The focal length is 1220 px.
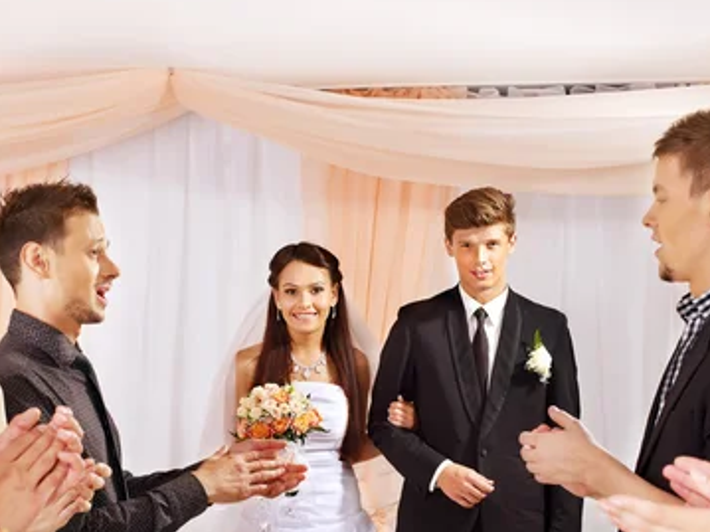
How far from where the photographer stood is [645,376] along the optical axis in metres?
4.41

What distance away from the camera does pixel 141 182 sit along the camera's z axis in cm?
439

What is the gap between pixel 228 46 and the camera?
4.19 metres

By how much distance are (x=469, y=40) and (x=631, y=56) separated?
0.55 metres

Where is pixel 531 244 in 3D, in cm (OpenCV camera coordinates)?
(63, -8, 443)

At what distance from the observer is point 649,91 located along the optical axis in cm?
421

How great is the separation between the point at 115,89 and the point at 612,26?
168cm

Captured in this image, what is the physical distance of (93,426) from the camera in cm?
288

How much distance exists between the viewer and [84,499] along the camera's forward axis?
2.31 metres

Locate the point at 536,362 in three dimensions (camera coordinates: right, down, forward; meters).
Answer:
(0.60, 0.32, 4.07)

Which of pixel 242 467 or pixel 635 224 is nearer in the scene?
pixel 242 467

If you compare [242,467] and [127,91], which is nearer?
[242,467]

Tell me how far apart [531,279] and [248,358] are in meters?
1.06

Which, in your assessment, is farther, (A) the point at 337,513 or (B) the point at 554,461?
(A) the point at 337,513

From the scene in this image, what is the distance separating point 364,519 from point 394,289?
824mm

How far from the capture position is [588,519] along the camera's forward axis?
4406 millimetres

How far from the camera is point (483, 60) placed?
13.7ft

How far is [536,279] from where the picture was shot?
4425 mm

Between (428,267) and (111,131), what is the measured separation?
1217mm

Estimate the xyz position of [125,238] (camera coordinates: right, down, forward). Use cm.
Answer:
(-83, -10, 439)

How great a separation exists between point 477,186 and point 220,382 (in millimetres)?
1132
